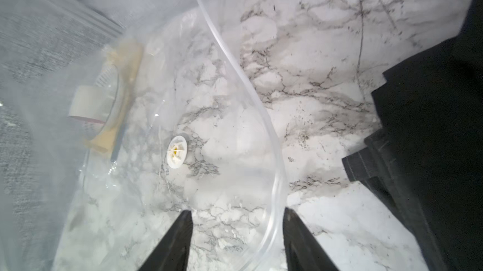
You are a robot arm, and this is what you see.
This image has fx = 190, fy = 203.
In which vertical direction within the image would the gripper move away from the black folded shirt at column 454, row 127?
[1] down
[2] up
1
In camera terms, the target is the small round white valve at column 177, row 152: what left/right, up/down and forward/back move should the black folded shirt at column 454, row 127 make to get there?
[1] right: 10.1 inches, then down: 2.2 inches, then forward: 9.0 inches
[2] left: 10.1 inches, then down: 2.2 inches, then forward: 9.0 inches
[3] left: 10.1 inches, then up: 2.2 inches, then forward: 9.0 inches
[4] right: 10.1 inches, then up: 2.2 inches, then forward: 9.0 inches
2
